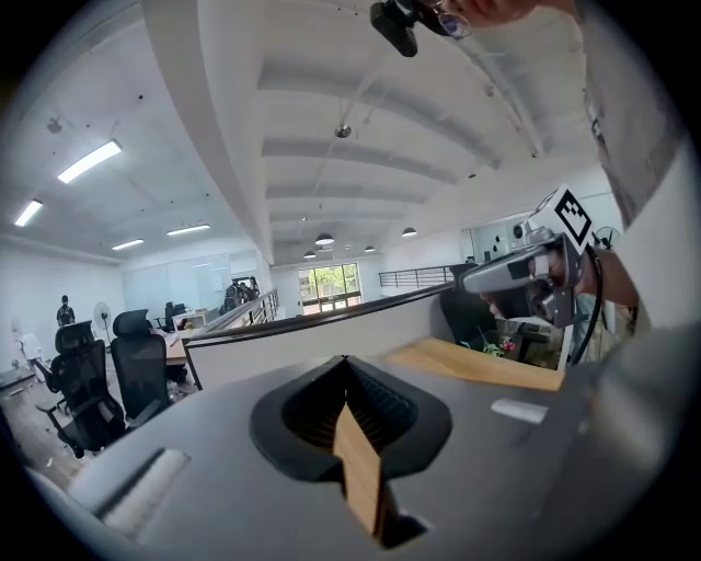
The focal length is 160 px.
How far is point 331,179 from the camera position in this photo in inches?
161.28

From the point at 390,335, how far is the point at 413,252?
20.045ft

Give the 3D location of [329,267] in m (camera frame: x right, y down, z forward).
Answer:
(-0.822, -0.439, 6.957)

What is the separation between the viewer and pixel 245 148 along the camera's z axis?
1374mm

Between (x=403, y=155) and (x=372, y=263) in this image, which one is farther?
(x=372, y=263)

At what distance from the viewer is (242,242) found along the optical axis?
4.664m

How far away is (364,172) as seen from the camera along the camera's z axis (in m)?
3.974

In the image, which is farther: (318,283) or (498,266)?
(318,283)

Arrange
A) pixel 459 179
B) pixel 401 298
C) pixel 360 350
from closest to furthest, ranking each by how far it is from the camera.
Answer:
pixel 360 350, pixel 401 298, pixel 459 179

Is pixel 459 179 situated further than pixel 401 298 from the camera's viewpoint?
Yes

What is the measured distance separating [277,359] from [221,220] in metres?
5.463

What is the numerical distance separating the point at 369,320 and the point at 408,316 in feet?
0.820

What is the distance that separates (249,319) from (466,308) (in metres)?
2.183

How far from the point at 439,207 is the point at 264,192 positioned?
5.818 metres

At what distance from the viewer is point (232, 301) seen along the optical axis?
13.990ft

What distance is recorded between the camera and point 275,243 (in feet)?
21.372

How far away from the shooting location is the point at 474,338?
0.878 m

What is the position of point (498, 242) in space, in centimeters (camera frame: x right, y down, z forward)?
(575.2, -136.2, 497.1)

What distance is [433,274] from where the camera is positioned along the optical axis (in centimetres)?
588.4

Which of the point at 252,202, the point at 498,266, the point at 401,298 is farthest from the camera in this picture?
the point at 252,202

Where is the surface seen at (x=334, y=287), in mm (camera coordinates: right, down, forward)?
(-594, 403, 7025)

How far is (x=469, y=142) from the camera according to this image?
2600 millimetres

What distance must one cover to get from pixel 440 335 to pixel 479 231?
6.739m
